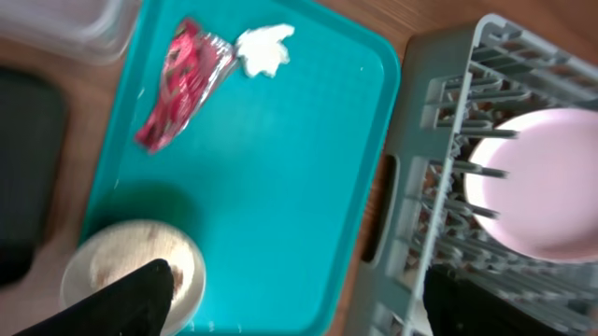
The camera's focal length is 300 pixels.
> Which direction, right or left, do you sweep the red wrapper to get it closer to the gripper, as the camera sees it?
right
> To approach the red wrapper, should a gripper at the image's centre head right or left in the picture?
left
